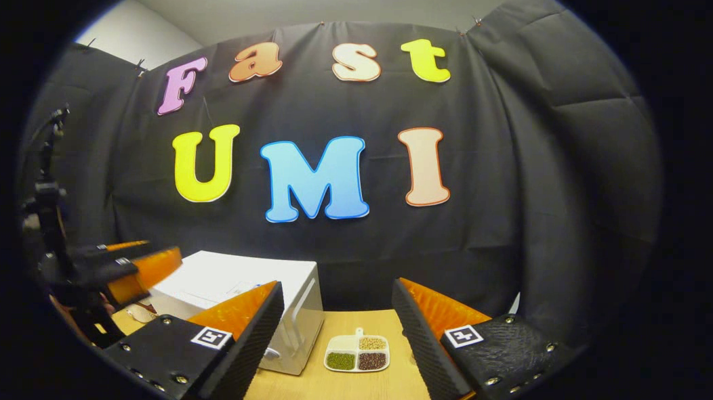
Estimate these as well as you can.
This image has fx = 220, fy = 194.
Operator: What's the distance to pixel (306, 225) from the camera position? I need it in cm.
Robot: Around 67.0 cm
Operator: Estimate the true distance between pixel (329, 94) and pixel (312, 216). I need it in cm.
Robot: Around 46.2 cm
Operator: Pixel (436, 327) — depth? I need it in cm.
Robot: Around 8.3 cm
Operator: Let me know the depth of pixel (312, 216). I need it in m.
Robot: Around 0.668 m
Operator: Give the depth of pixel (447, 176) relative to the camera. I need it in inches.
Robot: Around 26.4 in
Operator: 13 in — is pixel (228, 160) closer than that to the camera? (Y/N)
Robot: N
